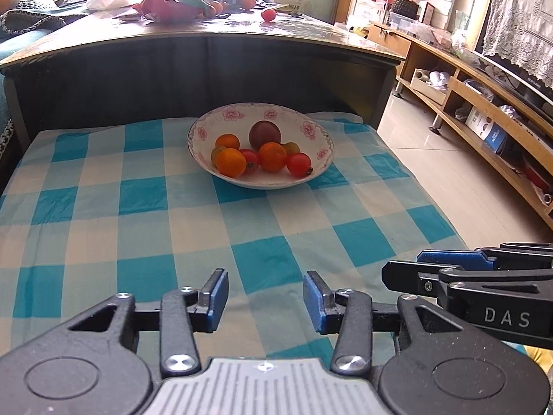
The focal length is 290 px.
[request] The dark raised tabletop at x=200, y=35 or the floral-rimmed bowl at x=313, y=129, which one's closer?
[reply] the dark raised tabletop
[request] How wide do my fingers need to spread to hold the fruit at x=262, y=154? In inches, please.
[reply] around 1.3 in
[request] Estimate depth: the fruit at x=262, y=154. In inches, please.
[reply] around 12.7 in
